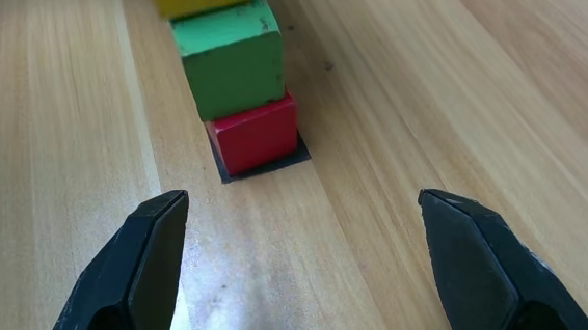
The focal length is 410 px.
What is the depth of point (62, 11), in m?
0.289
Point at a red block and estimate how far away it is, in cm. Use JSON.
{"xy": [256, 137], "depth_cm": 19.4}
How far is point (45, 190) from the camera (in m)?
0.216
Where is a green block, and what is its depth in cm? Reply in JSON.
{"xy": [231, 61], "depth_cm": 15.9}
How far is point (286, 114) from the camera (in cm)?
19.0
